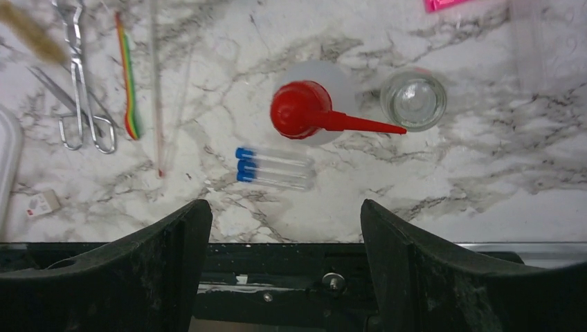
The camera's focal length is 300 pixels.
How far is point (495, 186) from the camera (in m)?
0.280
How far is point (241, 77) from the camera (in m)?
0.315
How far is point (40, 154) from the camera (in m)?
0.430
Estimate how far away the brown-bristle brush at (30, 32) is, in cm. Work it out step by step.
Physical size ≈ 2.7 cm
Opposite edges: (22, 41), (38, 25)
Apparent size = sqrt((38 - 22)^2 + (41 - 25)^2) = 23 px
Distance from the camera = focal length * physical size / apparent size = 300 * 2.7 / 23 = 35.2 cm
